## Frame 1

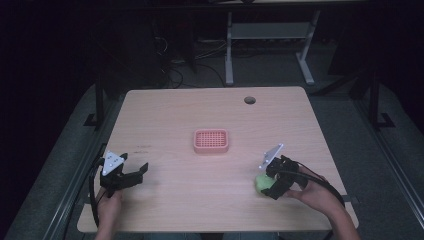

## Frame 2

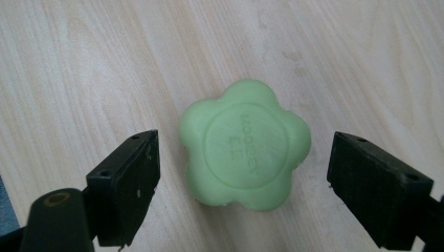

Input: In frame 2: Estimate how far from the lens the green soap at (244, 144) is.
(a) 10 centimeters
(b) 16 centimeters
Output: a
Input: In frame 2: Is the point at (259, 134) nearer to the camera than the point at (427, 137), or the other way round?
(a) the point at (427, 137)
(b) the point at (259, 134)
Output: b
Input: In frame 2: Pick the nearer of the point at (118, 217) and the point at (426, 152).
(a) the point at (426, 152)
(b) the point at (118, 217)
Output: b
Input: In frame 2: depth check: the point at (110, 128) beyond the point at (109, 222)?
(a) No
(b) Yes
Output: b
